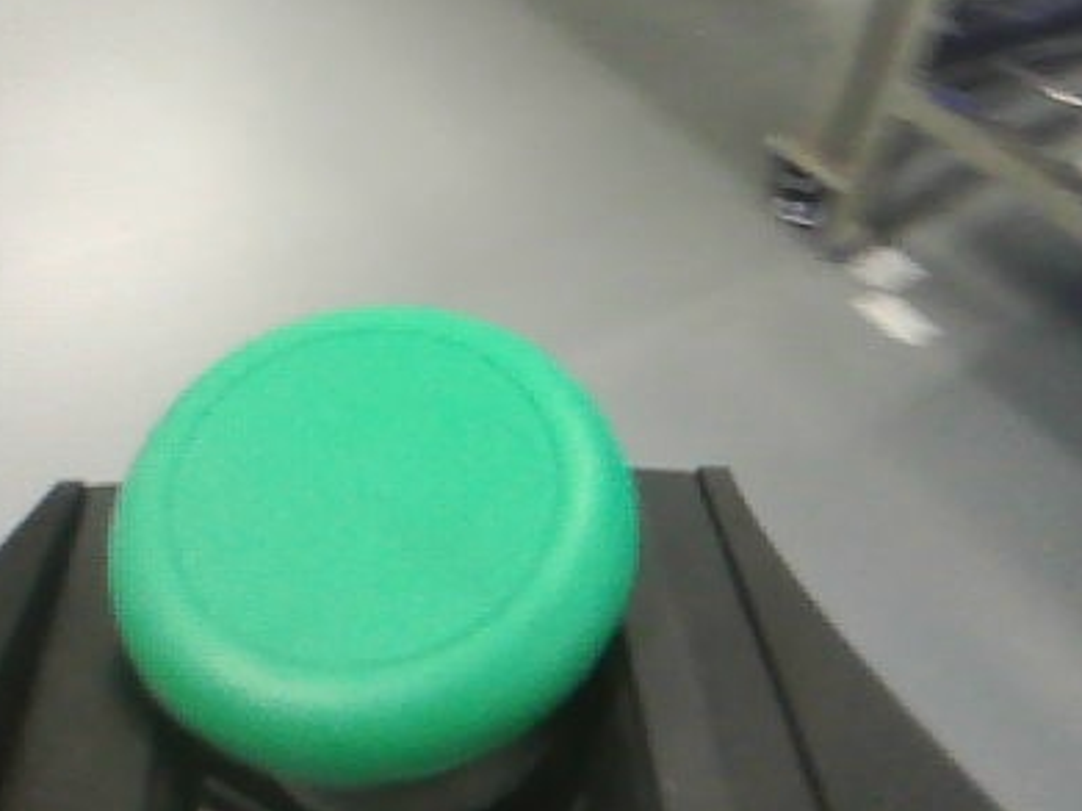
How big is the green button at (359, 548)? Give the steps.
True size ≈ 3.8 cm
Edges: (112, 548), (635, 548)
Apparent size = 635 - 112 = 523 px
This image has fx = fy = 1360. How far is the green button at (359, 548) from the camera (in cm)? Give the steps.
Depth = focal length · true size / apparent size = 1360 · 3.8 / 523 = 9.9 cm
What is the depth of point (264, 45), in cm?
185.9
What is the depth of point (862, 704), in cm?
9.8
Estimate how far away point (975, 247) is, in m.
1.653
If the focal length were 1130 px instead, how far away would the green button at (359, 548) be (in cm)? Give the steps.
Depth = focal length · true size / apparent size = 1130 · 3.8 / 523 = 8.2 cm
